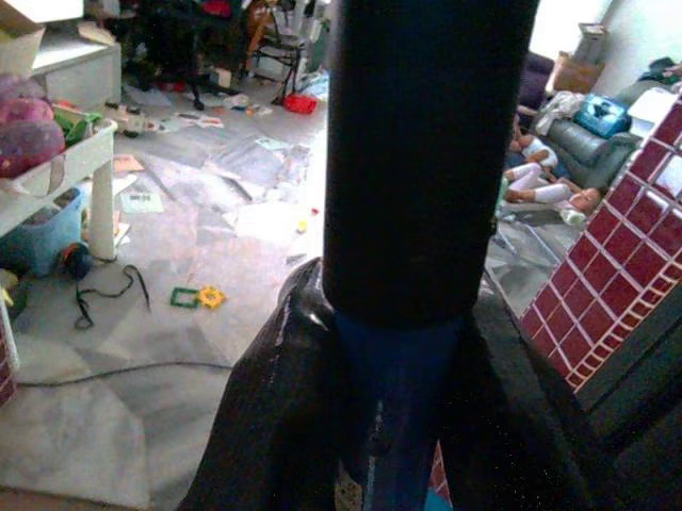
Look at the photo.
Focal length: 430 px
(1) Let me know whether the spot at (442, 413) is farther from the camera than 47 mm. (yes/no)
Solution: yes
(2) From where this photo was taken, how far away is the spot at (36, 459)? No need to be exact. Answer in a sentence.
Solution: The distance between the lens and the spot at (36, 459) is 782 mm.
(3) Judge whether the spot at (123, 216) lies more than 700 mm away from the camera. (yes/no)
Solution: yes
(4) The spot at (110, 309) from the spot at (123, 216), distance? No need to be exact. Answer in a sentence.
Solution: The 3D distance between the spot at (110, 309) and the spot at (123, 216) comes to 407 mm.
